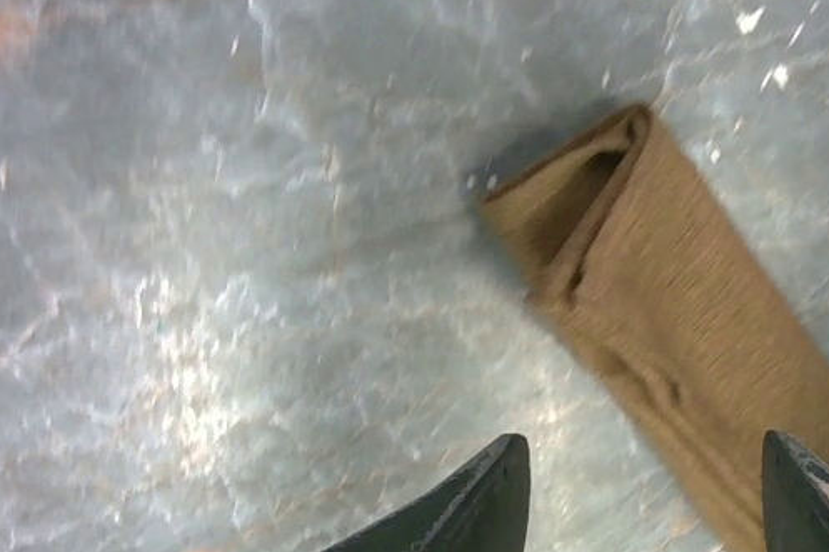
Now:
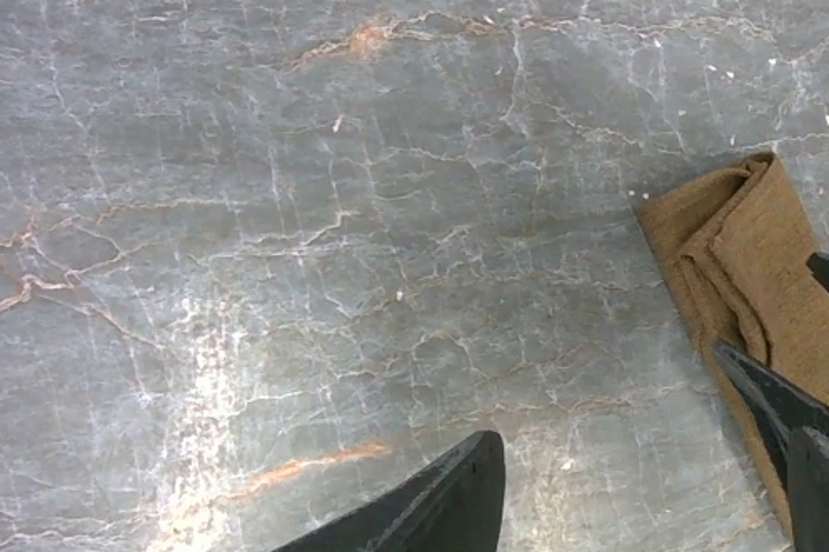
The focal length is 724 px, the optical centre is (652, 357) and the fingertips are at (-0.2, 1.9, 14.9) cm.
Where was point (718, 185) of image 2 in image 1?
[578, 173]
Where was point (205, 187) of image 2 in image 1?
out of view
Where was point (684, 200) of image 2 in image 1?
[539, 197]
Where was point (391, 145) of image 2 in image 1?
[98, 189]
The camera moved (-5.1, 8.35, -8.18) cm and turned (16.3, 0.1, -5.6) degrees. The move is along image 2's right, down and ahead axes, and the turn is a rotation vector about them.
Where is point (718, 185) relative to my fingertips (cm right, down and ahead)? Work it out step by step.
In image 1: (578, 173)
Lens distortion: small
Corrected for the turn = (578, 173) rotated by (-16.3, -0.1, 5.6) degrees = (587, 376)
Disparity in y = 376 - 185 = 191 px
Pixels from centre = 376 - 357 = 19 px
Depth = (focal length · move down - pixels from centre · move ahead) / disparity = (724 · 8.35 - 19 · (-8.18)) / 191 = (6045.4 - (-155.42)) / 191 = 6200.82 / 191 = 32.5 cm
Right of the camera = (x - centre x) · depth / focal length = (718 - 652) · 32.5 / 724 = 3.0 cm
Down from the camera = (y - centre y) · depth / focal length = (185 - 357) · 32.5 / 724 = -7.7 cm
Offset = (right, down, depth) - fingertips = (3.0, -7.7, 32.5) - (-0.2, 1.9, 14.9) = (3.2, -9.6, 17.6) cm
Between the fingers? no
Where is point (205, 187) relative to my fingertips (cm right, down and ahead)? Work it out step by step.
In image 1: out of view, so can't triangulate
Depth ≈ 27.2 cm
Right of the camera ≈ -17.0 cm
Down from the camera ≈ -6.5 cm
Offset = (right, down, depth) - fingertips = (-17.0, -6.5, 27.2) - (-0.2, 1.9, 14.9) = (-16.8, -8.4, 12.3) cm
Between the fingers? no
